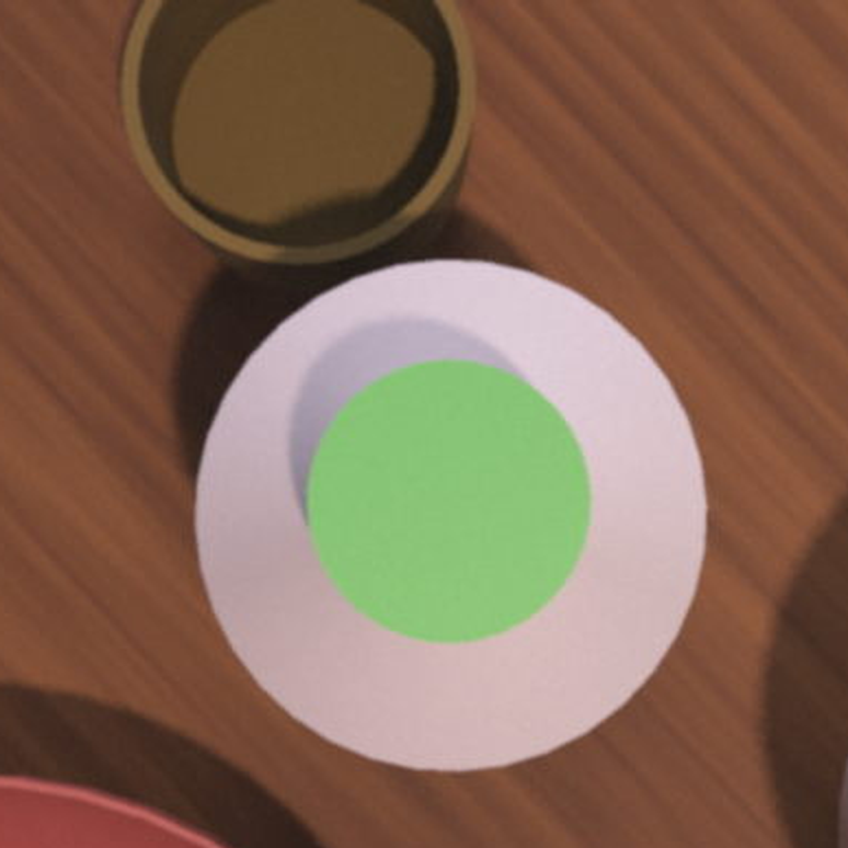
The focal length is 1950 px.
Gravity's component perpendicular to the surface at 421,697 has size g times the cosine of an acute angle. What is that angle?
54 deg
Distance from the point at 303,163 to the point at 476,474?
14 centimeters
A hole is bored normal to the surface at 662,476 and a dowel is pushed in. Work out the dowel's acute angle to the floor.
36 deg
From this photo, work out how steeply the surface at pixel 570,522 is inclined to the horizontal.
0 deg
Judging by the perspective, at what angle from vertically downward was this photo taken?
5 deg
